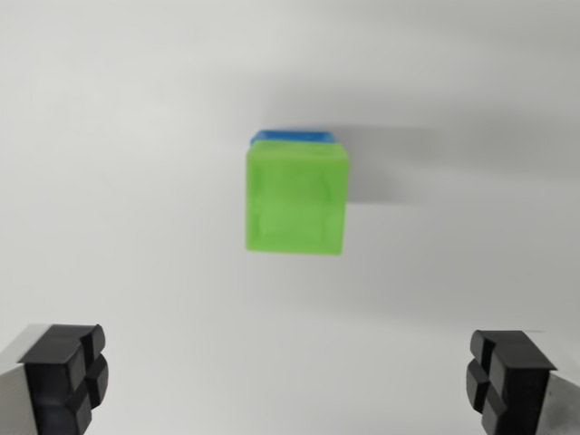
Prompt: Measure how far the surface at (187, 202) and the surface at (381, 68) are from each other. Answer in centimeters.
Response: 17.4 cm.

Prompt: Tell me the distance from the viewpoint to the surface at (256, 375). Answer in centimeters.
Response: 39.5 cm.

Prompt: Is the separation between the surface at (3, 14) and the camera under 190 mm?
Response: Nope.

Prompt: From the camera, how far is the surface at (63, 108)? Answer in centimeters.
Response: 33.5 cm.

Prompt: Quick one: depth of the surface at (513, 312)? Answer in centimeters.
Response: 37.5 cm.

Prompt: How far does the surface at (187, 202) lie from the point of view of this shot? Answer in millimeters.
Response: 354 mm.

